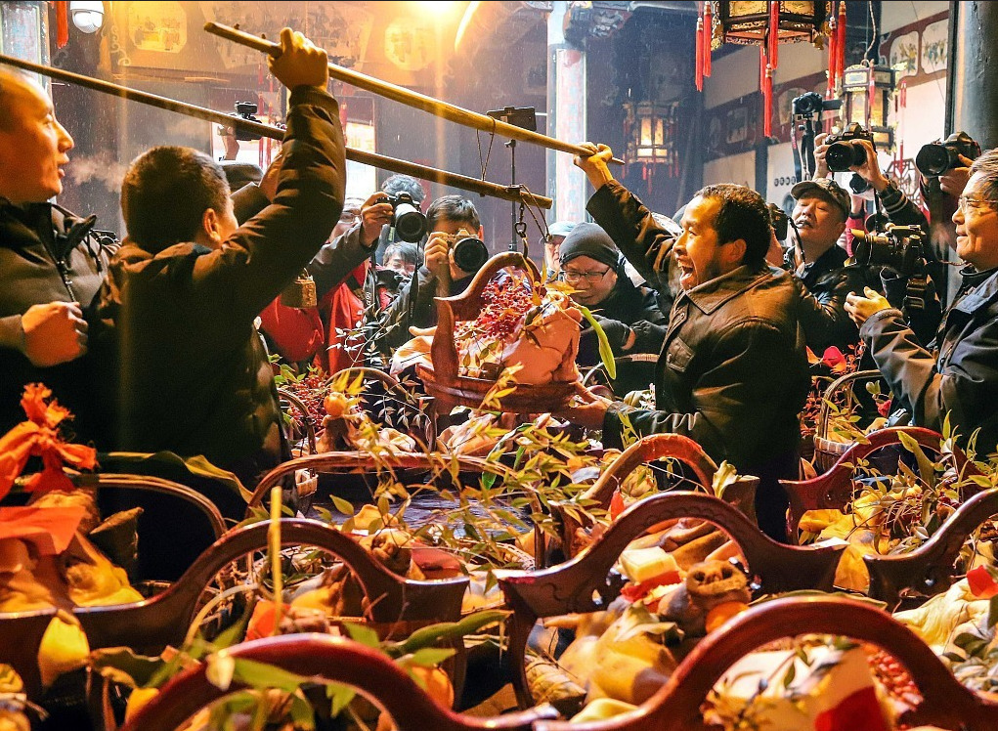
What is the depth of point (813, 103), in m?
3.602
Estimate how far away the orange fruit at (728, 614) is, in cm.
109.7
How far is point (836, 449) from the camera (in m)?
2.139
